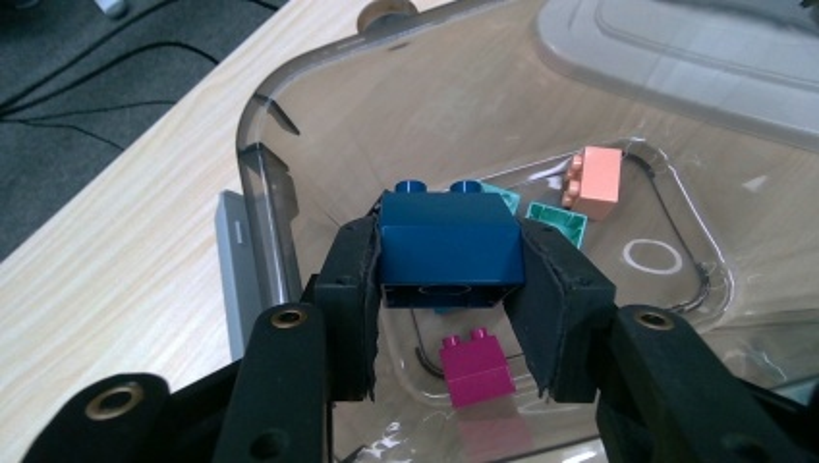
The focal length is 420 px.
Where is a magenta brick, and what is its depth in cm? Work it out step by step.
Location: (474, 367)
Endpoints: (445, 375), (505, 357)
Size in pixels = sqrt((505 - 445)**2 + (375 - 357)**2) = 63 px
Actual size ~ 3.1 cm
Distance = focal length * actual size / size in pixels = 420 * 3.1 / 63 = 20.7 cm
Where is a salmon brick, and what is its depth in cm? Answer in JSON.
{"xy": [599, 178], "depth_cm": 23.0}
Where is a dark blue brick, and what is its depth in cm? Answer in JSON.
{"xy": [445, 247], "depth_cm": 9.8}
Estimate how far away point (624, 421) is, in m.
0.07
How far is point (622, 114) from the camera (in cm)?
27.8
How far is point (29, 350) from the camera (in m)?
0.28
